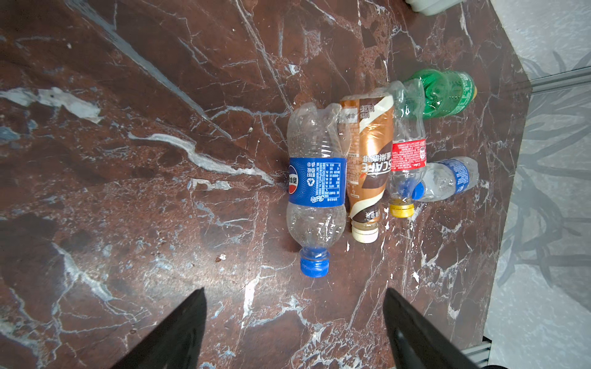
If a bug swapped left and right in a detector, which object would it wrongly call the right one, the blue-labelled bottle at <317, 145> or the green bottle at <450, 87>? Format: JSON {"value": "the blue-labelled bottle"}
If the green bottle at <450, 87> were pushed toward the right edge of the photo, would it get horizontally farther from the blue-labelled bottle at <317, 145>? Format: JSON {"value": "yes"}
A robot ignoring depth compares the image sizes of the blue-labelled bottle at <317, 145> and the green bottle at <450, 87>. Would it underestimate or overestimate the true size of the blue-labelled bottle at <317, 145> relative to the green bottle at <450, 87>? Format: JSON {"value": "overestimate"}
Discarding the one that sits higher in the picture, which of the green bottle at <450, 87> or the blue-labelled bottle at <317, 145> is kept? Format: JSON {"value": "the blue-labelled bottle"}
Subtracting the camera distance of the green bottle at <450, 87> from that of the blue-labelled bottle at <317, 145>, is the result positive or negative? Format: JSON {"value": "negative"}
